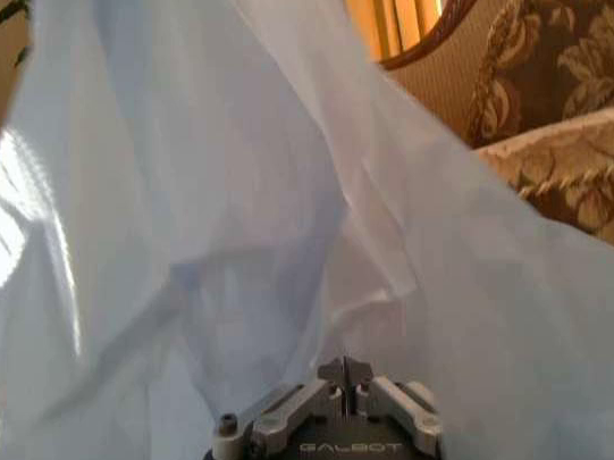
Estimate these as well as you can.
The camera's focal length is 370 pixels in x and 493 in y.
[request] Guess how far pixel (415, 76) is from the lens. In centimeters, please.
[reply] 133.3 cm
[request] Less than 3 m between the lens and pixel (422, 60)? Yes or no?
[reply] yes
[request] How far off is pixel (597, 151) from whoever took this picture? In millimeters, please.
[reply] 458 mm
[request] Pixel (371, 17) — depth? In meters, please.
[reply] 1.908 m
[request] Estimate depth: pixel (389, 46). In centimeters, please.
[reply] 188.8 cm
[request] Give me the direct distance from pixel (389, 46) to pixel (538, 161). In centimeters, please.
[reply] 154.2 cm
